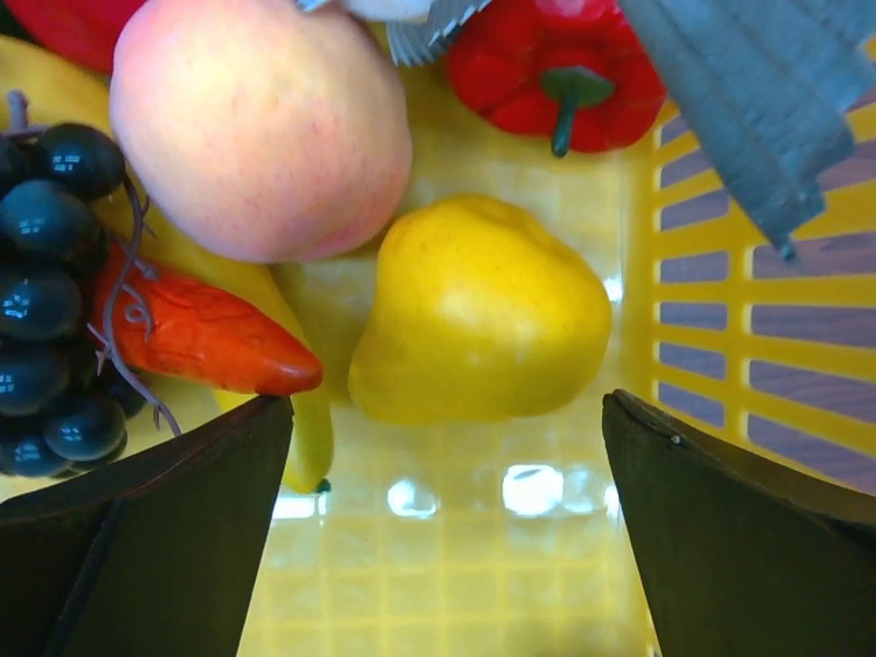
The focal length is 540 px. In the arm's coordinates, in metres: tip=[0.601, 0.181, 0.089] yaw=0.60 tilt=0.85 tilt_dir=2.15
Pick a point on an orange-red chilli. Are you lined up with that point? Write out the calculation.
Orange-red chilli: at (199, 336)
Spot straight below the gripper: (443, 397)
Error right in the image: about -0.061 m
Error up in the image: about 0.019 m
Image right, in the arm's axes = (cos(yaw), sin(yaw)) = (cos(0.60), sin(0.60)) = (0.825, 0.565)
Image up, in the arm's axes = (-sin(yaw), cos(yaw)) = (-0.565, 0.825)
Move = error right * image right + error up * image up = -0.061 * (0.825, 0.565) + 0.019 * (-0.565, 0.825) = (-0.061, -0.019) m
Target = tip + move = (0.601, 0.181) + (-0.061, -0.019) = (0.540, 0.162) m
Length of the move = sqrt((-0.061)^2 + (-0.019)^2) = 0.064 m
Lined up (within 0.02 m)? 0.064 >= 0.02, so no
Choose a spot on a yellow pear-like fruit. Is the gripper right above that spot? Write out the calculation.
Yellow pear-like fruit: at (479, 315)
Spot straight below the gripper: (443, 397)
Error right in the image: about 0.009 m
Error up in the image: about 0.024 m
Image right, in the arm's axes = (cos(yaw), sin(yaw)) = (cos(0.60), sin(0.60)) = (0.825, 0.565)
Image up, in the arm's axes = (-sin(yaw), cos(yaw)) = (-0.565, 0.825)
Move = error right * image right + error up * image up = 0.009 * (0.825, 0.565) + 0.024 * (-0.565, 0.825) = (-0.006, 0.025) m
Target = tip + move = (0.601, 0.181) + (-0.006, 0.025) = (0.595, 0.206) m
Length of the move = sqrt((-0.006)^2 + 0.025^2) = 0.026 m
Lined up (within 0.02 m)? 0.026 >= 0.02, so no
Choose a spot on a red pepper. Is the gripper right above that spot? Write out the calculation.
Red pepper: at (555, 62)
Spot straight below the gripper: (443, 397)
Error right in the image: about 0.031 m
Error up in the image: about 0.095 m
Image right, in the arm's axes = (cos(yaw), sin(yaw)) = (cos(0.60), sin(0.60)) = (0.825, 0.565)
Image up, in the arm's axes = (-sin(yaw), cos(yaw)) = (-0.565, 0.825)
Move = error right * image right + error up * image up = 0.031 * (0.825, 0.565) + 0.095 * (-0.565, 0.825) = (-0.028, 0.096) m
Target = tip + move = (0.601, 0.181) + (-0.028, 0.096) = (0.573, 0.277) m
Length of the move = sqrt((-0.028)^2 + 0.096^2) = 0.100 m
Lined up (within 0.02 m)? 0.100 >= 0.02, so no
